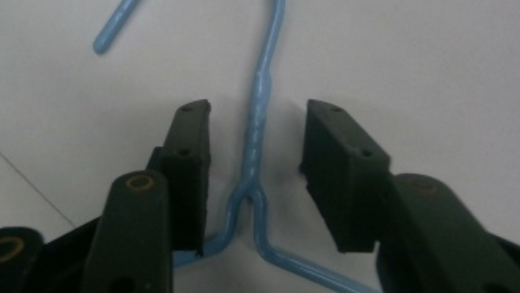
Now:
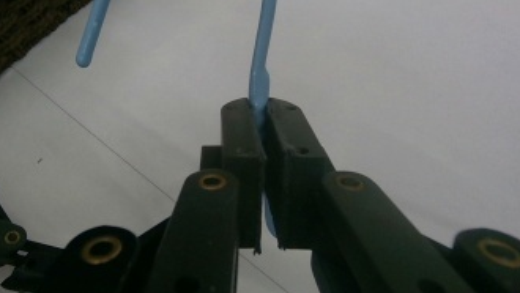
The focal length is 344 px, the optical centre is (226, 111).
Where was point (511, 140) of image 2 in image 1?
out of view
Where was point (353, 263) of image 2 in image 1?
on the gripper
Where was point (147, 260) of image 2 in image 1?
on the gripper
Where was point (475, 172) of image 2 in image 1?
out of view
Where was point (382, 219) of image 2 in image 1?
on the gripper
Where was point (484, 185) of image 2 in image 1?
out of view
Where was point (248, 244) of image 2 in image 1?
on the gripper
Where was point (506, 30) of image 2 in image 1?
out of view
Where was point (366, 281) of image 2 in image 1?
on the gripper
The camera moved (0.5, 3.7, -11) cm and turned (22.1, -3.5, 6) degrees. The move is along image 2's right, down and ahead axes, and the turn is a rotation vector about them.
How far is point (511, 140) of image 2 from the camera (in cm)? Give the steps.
In image 1: out of view, so can't triangulate
Estimated depth ≈ 19.3 cm
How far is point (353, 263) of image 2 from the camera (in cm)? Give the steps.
In image 1: it moves with the camera, so can't triangulate
Estimated depth ≈ 5.5 cm
